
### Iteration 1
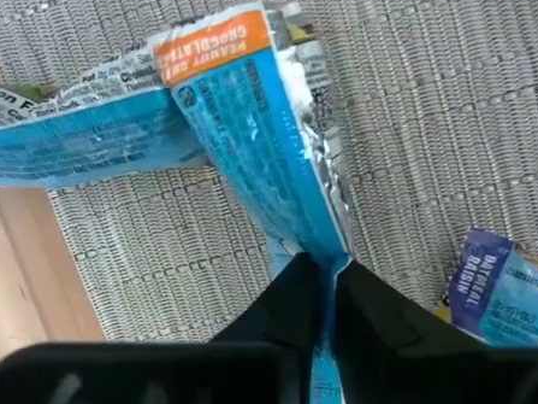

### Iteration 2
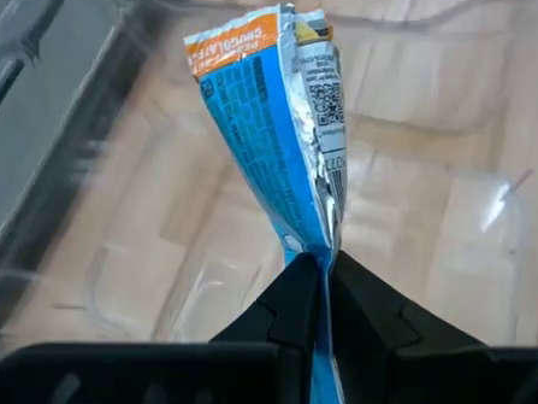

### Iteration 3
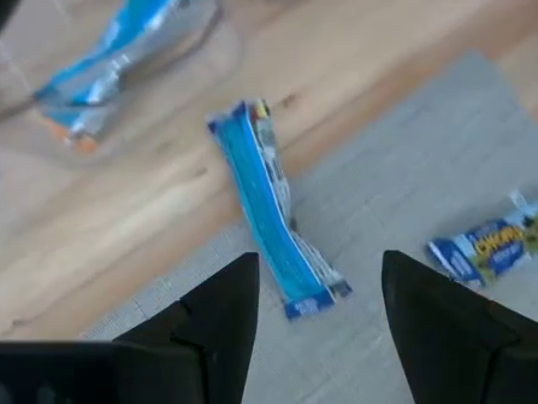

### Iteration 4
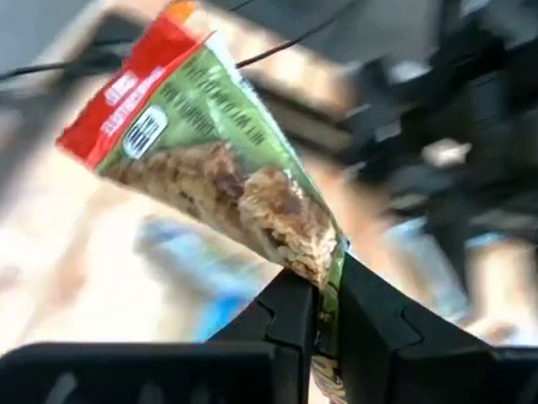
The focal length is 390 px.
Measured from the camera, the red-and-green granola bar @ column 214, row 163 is 9.0cm away.
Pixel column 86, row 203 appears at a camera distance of 34.8cm.
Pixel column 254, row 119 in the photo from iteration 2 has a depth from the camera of 9.1cm.
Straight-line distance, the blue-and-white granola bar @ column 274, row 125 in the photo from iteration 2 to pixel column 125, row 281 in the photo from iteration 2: 18.2cm.
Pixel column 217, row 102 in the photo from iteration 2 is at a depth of 9.2cm.
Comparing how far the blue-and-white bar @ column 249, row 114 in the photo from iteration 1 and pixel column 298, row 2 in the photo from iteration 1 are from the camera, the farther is pixel column 298, row 2 in the photo from iteration 1.
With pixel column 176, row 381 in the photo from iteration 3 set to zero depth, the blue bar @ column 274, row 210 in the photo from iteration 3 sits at 17.6cm.
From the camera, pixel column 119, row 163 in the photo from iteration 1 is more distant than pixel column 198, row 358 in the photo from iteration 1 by 7.3cm.
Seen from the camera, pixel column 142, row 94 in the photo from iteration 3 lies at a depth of 25.1cm.
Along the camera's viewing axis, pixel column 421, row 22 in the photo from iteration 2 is 24.8cm out.
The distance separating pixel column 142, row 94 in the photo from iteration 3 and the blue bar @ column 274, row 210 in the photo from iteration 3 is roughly 11.3cm.
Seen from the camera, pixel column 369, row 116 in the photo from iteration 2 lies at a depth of 23.4cm.
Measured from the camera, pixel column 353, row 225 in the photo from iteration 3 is 25.4cm away.
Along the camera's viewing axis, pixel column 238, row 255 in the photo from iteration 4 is 36.4cm out.
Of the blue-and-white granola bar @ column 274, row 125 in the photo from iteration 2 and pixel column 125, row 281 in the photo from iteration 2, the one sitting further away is pixel column 125, row 281 in the photo from iteration 2.
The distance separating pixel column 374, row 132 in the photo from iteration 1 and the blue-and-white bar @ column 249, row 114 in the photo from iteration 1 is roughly 4.4cm.
